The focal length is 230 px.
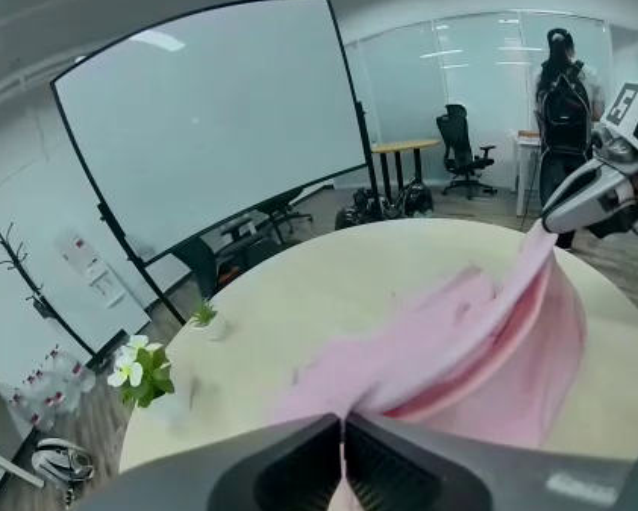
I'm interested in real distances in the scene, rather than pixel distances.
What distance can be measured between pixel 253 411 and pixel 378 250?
448mm

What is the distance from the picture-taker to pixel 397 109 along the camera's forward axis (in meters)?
3.119

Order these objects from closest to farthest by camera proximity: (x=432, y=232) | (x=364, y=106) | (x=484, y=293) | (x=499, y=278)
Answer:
1. (x=484, y=293)
2. (x=499, y=278)
3. (x=432, y=232)
4. (x=364, y=106)

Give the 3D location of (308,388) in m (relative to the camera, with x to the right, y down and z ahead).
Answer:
(-0.017, 0.176, 0.271)

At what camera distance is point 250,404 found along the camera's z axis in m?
0.289

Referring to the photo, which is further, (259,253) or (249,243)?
(259,253)

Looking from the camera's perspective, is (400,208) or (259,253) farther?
(400,208)

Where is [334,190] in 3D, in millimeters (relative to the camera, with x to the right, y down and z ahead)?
(286, -1289, 4531)

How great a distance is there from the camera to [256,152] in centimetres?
96.6

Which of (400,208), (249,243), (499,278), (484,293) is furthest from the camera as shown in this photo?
(400,208)

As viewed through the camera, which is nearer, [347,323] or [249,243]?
[347,323]

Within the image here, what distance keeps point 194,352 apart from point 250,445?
0.461m

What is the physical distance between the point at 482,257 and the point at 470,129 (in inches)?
129.65

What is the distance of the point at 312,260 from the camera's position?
24.60 inches

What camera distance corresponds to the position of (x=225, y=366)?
37.3 centimetres

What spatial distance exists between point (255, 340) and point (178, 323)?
6.737 feet

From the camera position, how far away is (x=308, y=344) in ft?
1.184

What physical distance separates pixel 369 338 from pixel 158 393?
1.075 ft

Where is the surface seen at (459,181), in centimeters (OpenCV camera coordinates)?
(193.3, -111.5, 289.4)

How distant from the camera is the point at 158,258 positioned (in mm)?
908

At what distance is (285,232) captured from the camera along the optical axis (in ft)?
10.066

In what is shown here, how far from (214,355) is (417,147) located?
2601 mm

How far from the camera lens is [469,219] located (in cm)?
219.7
